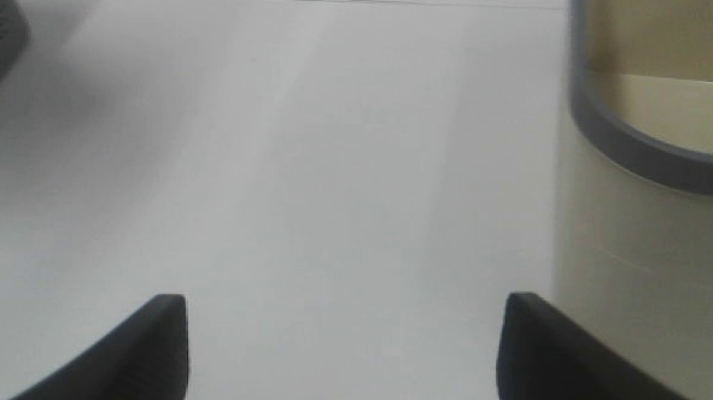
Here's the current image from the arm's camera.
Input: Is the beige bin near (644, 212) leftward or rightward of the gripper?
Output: My answer: right.
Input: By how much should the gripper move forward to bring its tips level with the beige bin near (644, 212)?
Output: It's 13.0 centimetres.
